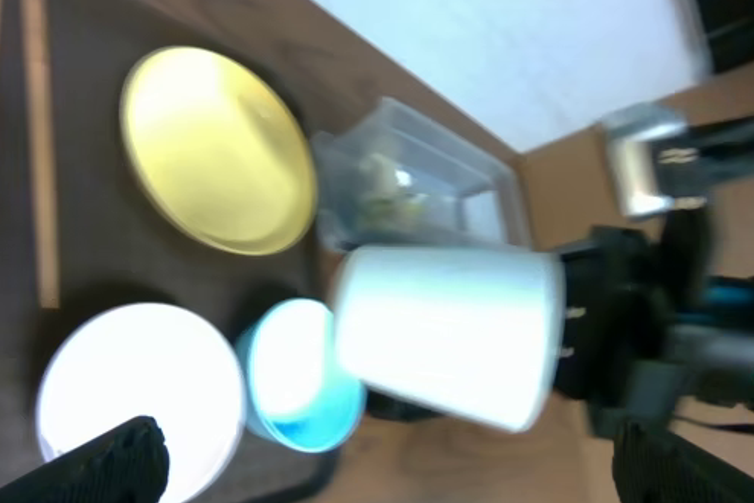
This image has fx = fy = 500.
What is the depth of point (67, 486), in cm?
7.2
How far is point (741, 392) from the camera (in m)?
0.210
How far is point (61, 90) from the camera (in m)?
0.336
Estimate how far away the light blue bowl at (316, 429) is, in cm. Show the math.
Actual size ≈ 12.1 cm
Opposite edges: (290, 301), (312, 452)
Size in pixels = √((312 - 290)² + (452 - 301)²) = 153 px
Depth = focal length · actual size / size in pixels = 500 · 12.1 / 153 = 39.5 cm
